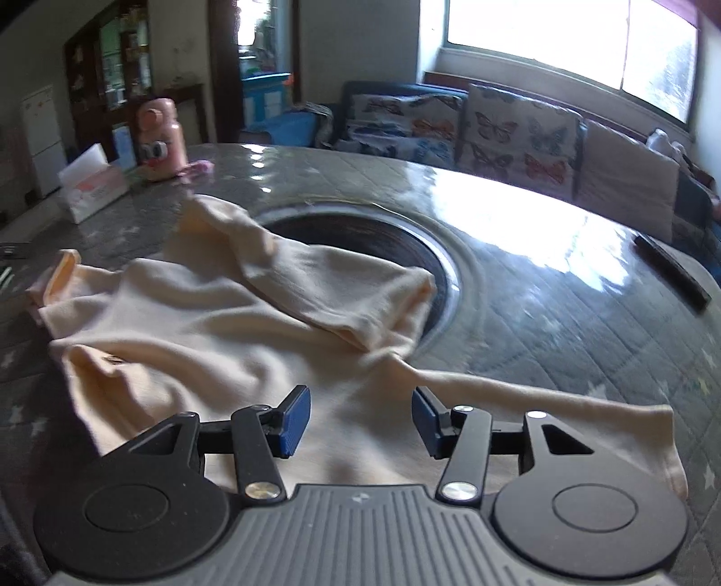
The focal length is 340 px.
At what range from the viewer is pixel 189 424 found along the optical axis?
0.073 m

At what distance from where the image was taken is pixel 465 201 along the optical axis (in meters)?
0.423

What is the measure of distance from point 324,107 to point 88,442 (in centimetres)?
186.7

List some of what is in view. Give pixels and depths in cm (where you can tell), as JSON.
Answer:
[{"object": "sofa", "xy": [518, 122], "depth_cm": 130.3}, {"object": "large round table", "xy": [563, 289], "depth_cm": 28.9}, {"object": "dark narrow bar", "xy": [672, 275]}]

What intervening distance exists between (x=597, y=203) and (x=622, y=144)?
36.5cm

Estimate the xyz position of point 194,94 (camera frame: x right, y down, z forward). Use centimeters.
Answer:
(-136.8, -178.6, 206.6)

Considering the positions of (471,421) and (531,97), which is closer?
(471,421)

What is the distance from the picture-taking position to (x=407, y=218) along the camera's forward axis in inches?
14.89

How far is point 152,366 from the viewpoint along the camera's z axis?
194 millimetres

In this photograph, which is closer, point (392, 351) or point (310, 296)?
point (392, 351)

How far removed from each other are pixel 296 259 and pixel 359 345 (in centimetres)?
11.1

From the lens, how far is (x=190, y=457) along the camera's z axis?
0.061 metres

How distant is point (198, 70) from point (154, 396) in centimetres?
292.4

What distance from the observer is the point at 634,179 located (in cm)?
114.2

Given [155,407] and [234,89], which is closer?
[155,407]

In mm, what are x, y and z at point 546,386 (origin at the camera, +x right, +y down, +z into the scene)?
(132, 52, 208)

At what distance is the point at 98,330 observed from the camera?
0.215 metres

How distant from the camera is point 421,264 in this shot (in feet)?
1.029
